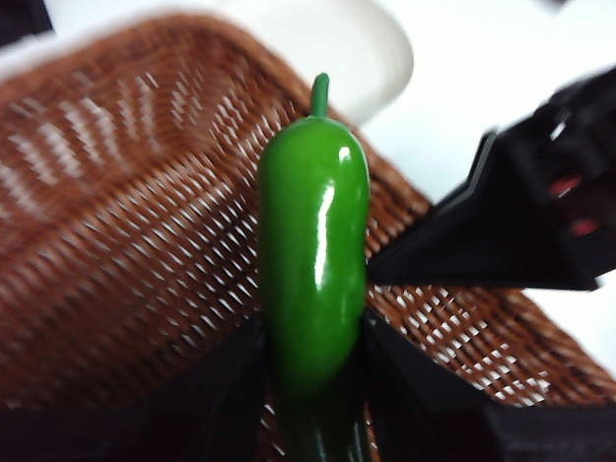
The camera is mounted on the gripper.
Input: Quick one: depth of the glossy green cucumber?
Output: 10.7 cm
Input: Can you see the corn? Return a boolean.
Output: False
